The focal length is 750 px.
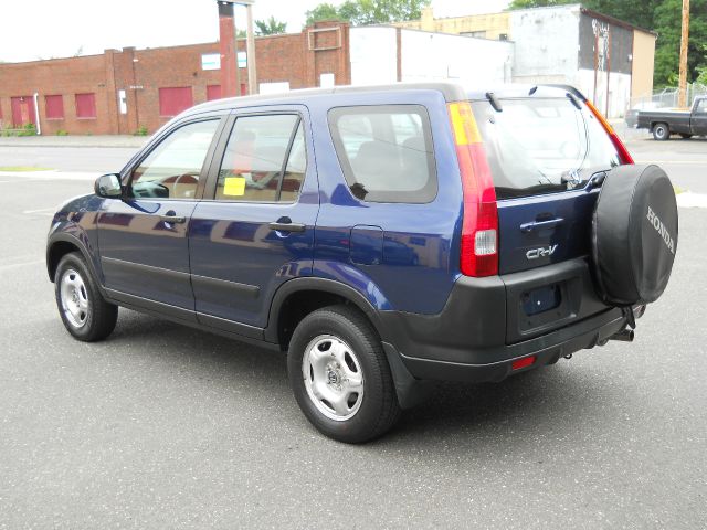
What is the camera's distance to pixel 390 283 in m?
3.58

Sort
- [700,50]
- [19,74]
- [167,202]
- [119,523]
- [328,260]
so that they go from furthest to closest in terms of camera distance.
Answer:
[700,50], [19,74], [167,202], [328,260], [119,523]

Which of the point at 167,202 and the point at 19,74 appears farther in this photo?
the point at 19,74

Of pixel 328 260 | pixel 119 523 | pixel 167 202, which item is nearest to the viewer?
pixel 119 523

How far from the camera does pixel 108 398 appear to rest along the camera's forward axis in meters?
4.64

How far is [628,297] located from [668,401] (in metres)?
0.97

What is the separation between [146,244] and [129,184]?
507 mm

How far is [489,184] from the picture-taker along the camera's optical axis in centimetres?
340

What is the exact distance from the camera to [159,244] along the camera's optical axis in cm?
488

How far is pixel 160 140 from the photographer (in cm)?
500

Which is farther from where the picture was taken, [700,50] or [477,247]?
[700,50]

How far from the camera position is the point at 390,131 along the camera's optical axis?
12.3 feet

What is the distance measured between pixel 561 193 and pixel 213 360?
2.79 meters

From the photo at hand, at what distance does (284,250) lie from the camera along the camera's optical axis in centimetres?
403

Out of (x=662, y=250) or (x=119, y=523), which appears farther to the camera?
(x=662, y=250)

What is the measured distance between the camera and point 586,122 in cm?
435

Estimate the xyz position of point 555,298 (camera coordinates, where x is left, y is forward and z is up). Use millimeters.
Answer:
(-994, 3682, -166)

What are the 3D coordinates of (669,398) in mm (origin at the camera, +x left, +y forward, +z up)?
(-1876, 4426, -789)

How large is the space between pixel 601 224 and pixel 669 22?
2852 inches

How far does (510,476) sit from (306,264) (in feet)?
4.79

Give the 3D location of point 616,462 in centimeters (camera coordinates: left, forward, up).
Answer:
(-129, 365, -96)

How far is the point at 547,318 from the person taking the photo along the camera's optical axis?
363 centimetres

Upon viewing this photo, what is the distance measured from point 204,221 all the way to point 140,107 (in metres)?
45.5
